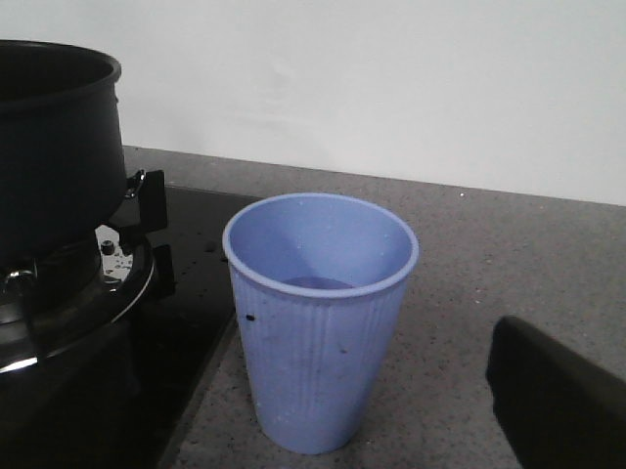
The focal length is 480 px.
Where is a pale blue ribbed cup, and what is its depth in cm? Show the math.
Location: (323, 263)
Edges: (261, 424), (337, 195)
Span in the image = sqrt((337 - 261)^2 + (424 - 195)^2) = 241 px
True span: about 11.8 cm
Depth = focal length * true span / span in the image = 480 * 11.8 / 241 = 23.5 cm
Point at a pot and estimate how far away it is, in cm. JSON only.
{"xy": [62, 156], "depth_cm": 23.7}
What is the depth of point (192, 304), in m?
0.32
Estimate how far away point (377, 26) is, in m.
0.48
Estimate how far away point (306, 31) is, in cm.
49.1
